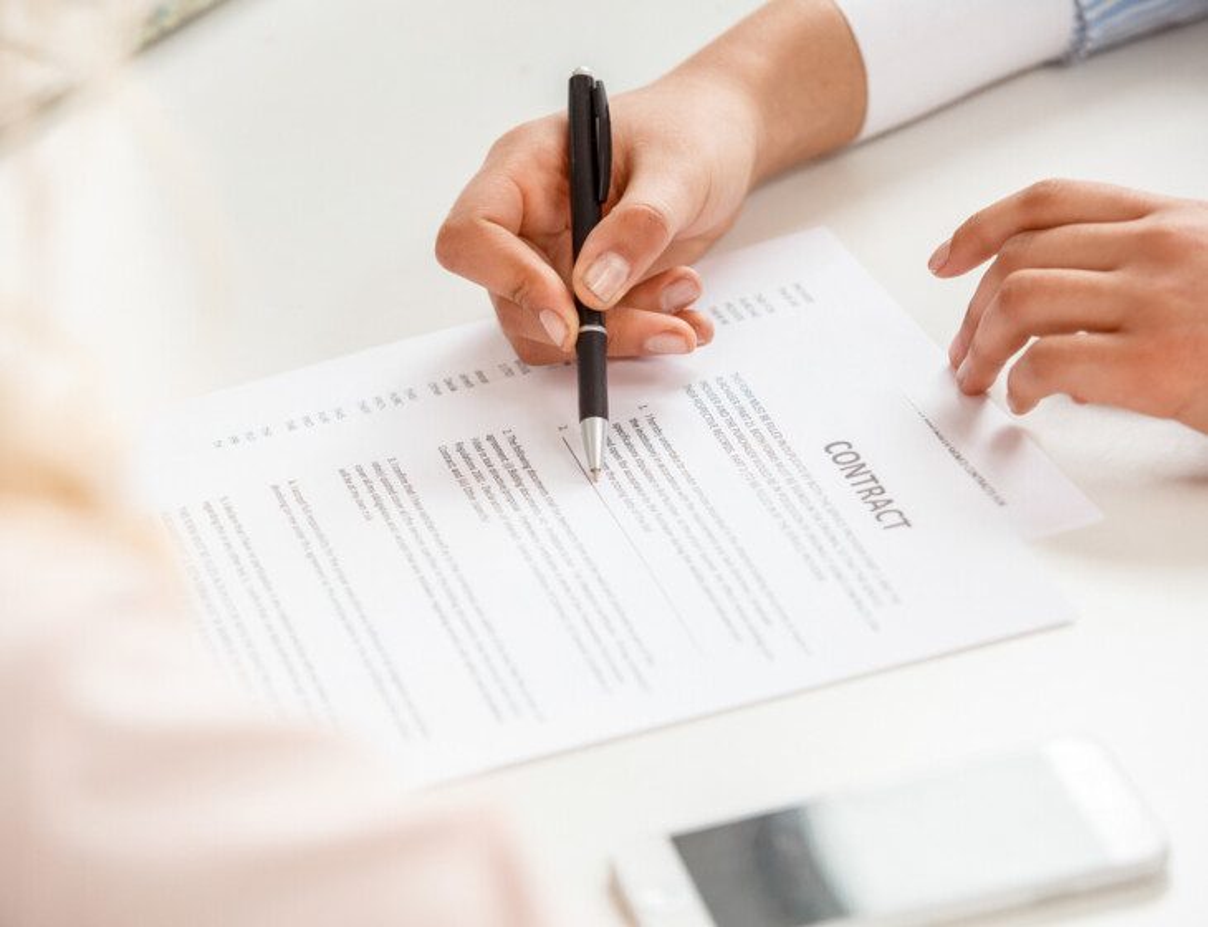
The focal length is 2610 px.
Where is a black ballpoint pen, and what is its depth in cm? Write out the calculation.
Location: (581, 227)
Endpoints: (584, 68), (594, 479)
Size in pixels = √((594 − 584)² + (479 − 68)²) = 411 px
True size ≈ 13.6 cm
Depth = focal length × true size ÷ size in pixels = 2610 × 13.6 ÷ 411 = 86.4 cm
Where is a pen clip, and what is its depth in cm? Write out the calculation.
Location: (603, 141)
Endpoints: (599, 81), (604, 201)
Size in pixels = √((604 − 599)² + (201 − 81)²) = 120 px
True size ≈ 4.0 cm
Depth = focal length × true size ÷ size in pixels = 2610 × 4.0 ÷ 120 = 87.0 cm
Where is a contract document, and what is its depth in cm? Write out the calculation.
Location: (627, 576)
Endpoints: (184, 570), (1058, 477)
Size in pixels = √((1058 − 184)² + (570 − 477)²) = 879 px
True size ≈ 26.3 cm
Depth = focal length × true size ÷ size in pixels = 2610 × 26.3 ÷ 879 = 78.1 cm
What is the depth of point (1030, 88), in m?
0.962
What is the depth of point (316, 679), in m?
0.733
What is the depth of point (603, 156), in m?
0.867
